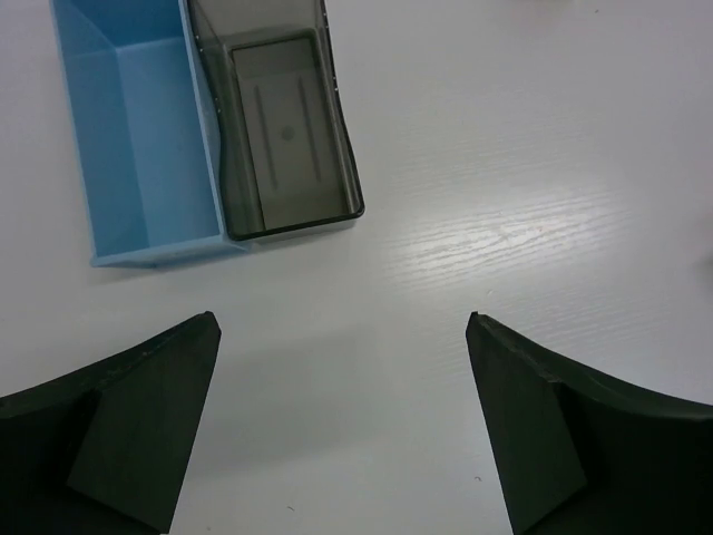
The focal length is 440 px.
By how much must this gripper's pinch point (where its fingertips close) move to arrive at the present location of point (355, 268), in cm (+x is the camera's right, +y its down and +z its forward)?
(0.3, -1.8, 16.3)

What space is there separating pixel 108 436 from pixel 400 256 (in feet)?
0.80

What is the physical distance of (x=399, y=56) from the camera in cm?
32.1

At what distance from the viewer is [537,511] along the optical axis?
3.65 inches

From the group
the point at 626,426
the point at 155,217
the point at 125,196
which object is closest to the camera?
the point at 626,426

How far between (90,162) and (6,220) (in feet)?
0.37

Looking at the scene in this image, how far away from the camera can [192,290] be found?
1.012ft

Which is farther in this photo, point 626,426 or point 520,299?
point 520,299

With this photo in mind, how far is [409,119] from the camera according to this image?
1.047 feet

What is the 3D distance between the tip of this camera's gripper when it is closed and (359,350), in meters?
0.17

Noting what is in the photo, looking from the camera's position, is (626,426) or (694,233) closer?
(626,426)

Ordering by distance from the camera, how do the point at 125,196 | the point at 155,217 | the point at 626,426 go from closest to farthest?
the point at 626,426
the point at 125,196
the point at 155,217

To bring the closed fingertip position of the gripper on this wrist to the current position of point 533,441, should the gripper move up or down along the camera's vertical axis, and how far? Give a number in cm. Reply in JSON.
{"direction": "down", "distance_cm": 1.9}

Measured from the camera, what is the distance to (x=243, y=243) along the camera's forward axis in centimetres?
28.1

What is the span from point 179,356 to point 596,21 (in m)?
0.37

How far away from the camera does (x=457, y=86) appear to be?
32.1 cm

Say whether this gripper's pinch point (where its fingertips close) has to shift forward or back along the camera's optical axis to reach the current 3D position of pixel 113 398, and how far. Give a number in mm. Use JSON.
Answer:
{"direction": "back", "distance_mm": 63}

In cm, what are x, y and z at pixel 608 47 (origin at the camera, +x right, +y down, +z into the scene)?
(18.7, -16.6, 32.6)

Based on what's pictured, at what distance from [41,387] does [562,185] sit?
326 mm

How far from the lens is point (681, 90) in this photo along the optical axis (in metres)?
0.33

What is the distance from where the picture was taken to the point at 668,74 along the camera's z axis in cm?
32.6

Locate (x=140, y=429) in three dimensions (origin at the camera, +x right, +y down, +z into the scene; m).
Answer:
(-0.049, 0.036, 0.097)

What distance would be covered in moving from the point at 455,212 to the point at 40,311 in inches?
11.92

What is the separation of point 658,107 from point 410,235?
212 mm

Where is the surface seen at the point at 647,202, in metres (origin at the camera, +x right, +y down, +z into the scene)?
(0.213, -0.049, 0.321)

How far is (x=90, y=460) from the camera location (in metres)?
0.08
